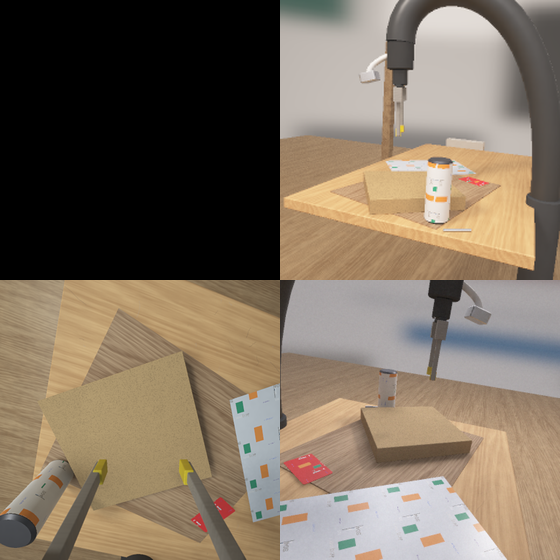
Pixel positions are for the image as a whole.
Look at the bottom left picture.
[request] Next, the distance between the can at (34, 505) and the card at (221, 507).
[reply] 35.9 cm
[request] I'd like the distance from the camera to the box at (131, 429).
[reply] 26.8 cm
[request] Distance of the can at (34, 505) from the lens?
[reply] 21.4 cm
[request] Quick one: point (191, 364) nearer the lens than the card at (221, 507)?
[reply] yes
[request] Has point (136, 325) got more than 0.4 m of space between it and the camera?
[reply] no
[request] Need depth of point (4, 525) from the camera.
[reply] 19.4 cm
